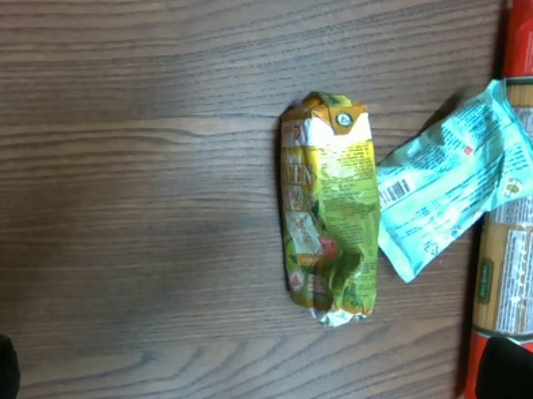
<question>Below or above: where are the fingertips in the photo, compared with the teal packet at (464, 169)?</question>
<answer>below</answer>
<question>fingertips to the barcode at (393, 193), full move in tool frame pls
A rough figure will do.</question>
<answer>right: 10cm, down: 5cm, forward: 20cm</answer>
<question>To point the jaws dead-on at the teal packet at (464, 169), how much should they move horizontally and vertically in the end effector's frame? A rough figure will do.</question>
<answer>right: 15cm, down: 4cm</answer>
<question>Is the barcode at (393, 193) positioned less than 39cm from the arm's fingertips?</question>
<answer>yes</answer>
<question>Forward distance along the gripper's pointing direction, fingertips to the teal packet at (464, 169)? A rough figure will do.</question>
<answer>about 21cm</answer>
